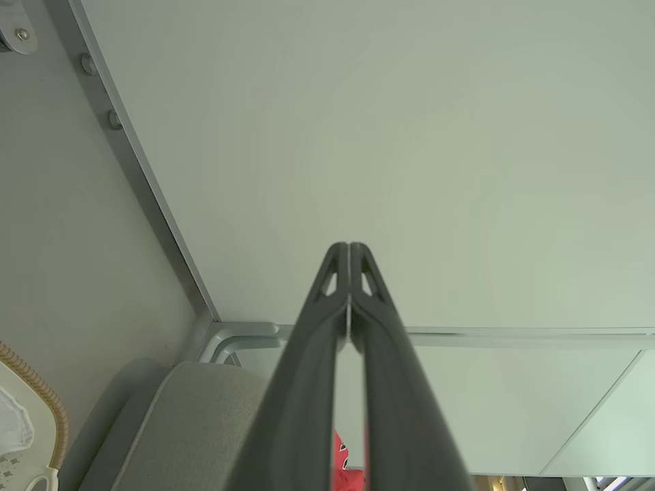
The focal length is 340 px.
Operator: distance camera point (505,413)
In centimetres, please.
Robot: 102.0 centimetres
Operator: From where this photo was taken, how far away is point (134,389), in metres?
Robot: 0.699 metres
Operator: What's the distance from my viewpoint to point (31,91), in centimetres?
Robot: 47.9 centimetres
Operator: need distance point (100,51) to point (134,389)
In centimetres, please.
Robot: 63.7 centimetres
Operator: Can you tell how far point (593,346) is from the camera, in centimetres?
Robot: 79.9 centimetres
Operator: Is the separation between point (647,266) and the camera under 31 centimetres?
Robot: no
